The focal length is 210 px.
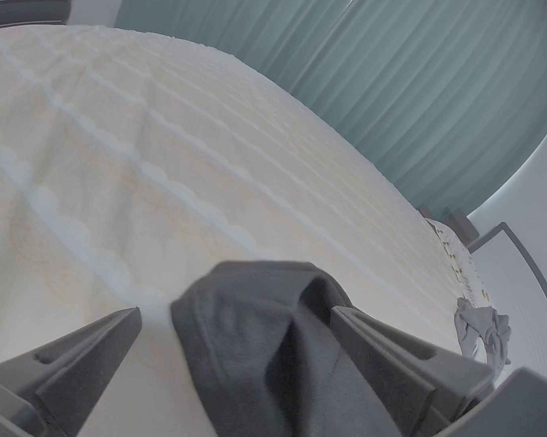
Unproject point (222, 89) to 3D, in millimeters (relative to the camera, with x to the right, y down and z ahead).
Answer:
(-95, -265, 368)

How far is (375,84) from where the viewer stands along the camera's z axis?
1.086 metres

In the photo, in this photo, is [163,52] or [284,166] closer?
[284,166]

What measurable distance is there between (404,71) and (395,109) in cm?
24.1

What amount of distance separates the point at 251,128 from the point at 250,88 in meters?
0.312

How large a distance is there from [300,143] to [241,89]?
21.2cm

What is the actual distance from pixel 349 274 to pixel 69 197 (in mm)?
250

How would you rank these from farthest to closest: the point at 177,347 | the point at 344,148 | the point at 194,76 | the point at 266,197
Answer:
the point at 344,148 > the point at 194,76 > the point at 266,197 > the point at 177,347

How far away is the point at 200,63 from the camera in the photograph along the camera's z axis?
1.420ft

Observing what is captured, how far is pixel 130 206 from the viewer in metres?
0.108

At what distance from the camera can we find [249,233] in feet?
0.530

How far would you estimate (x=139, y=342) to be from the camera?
0.073 m

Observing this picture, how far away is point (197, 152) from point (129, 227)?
108 mm

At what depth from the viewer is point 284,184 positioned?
9.98 inches

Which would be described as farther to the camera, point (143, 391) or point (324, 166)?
point (324, 166)

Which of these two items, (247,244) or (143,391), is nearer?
(143,391)

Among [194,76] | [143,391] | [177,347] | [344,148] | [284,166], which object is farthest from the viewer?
[344,148]

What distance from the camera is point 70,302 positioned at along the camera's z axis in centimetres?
6.1

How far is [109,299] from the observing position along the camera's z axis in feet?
0.245

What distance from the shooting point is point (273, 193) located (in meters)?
0.221

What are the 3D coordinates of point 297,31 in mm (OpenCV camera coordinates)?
(198, -1123, 993)

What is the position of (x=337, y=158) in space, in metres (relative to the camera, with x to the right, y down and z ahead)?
(0.181, -0.165, 0.563)

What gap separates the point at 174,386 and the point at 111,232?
0.284 ft
